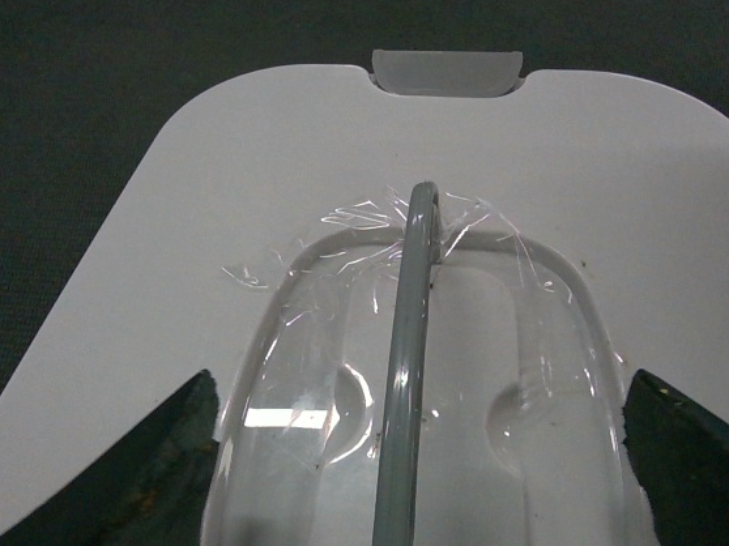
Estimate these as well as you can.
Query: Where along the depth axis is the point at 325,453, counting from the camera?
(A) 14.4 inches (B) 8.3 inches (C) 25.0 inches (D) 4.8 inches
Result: (D) 4.8 inches
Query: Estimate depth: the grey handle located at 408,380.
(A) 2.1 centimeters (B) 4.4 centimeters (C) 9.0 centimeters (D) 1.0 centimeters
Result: (C) 9.0 centimeters
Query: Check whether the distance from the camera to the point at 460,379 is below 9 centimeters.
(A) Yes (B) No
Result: (B) No
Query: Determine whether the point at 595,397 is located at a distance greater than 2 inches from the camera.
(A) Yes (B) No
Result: (A) Yes
